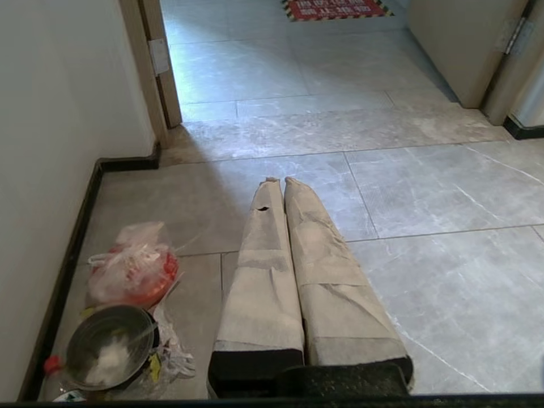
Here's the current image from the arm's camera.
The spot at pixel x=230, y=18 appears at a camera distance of 2147 millimetres.
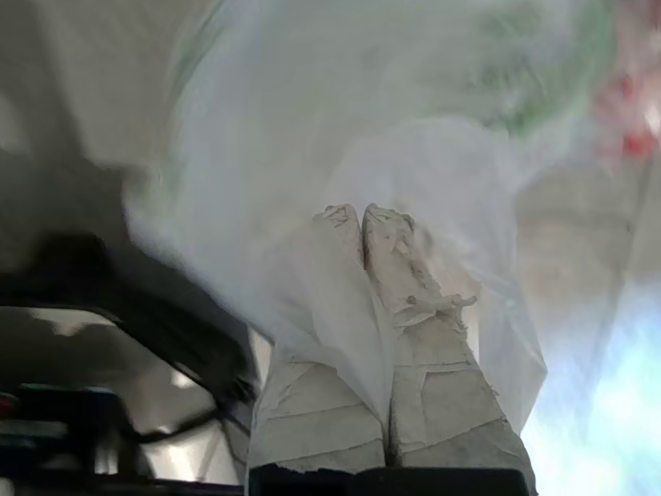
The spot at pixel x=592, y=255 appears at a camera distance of 757 millimetres.
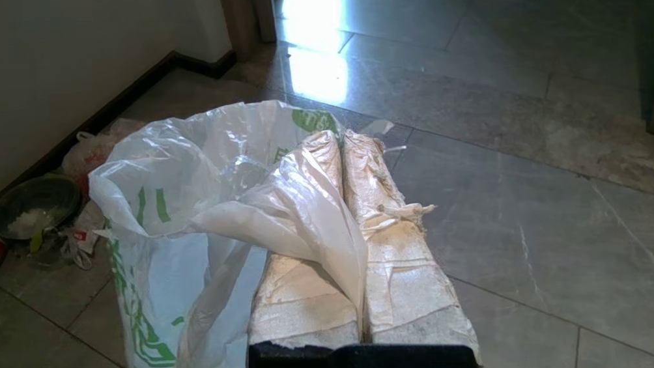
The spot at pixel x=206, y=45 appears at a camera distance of 1202 millimetres.
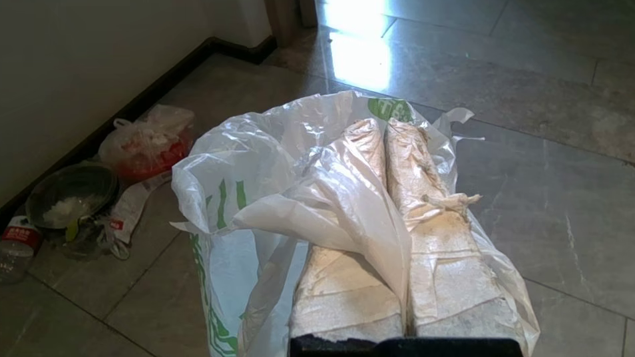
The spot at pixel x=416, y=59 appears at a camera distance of 1217 millimetres.
